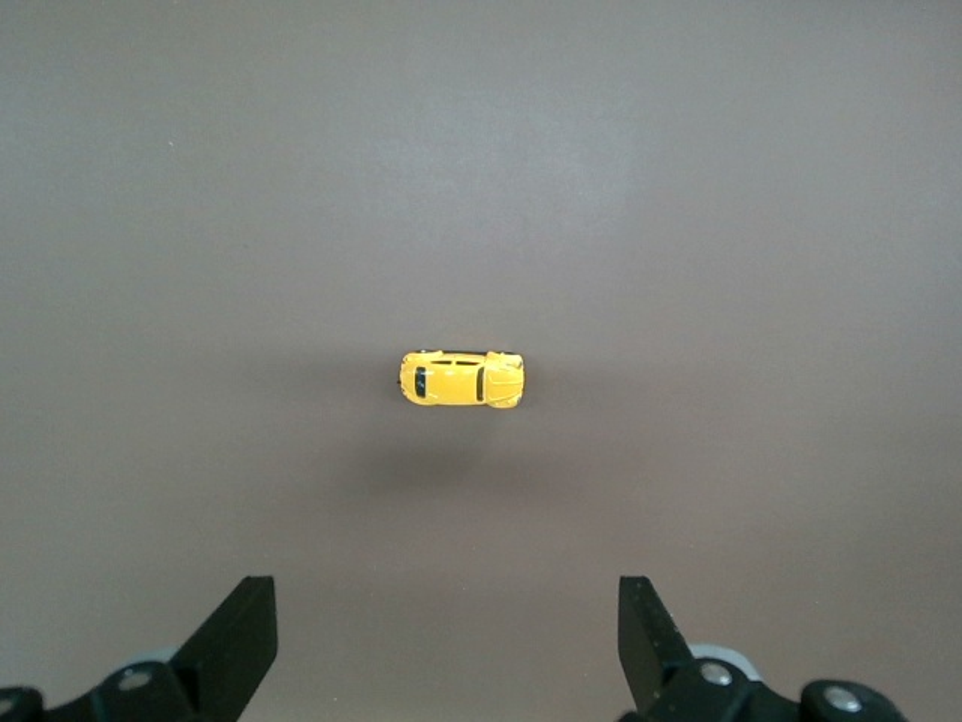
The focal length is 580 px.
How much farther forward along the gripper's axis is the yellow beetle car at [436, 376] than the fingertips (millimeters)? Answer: 304 millimeters
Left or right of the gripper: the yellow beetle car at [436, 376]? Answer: left
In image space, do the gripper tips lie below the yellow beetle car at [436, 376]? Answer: yes
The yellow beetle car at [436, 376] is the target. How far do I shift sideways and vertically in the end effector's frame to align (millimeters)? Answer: left by 29 millimeters; up by 28 millimeters
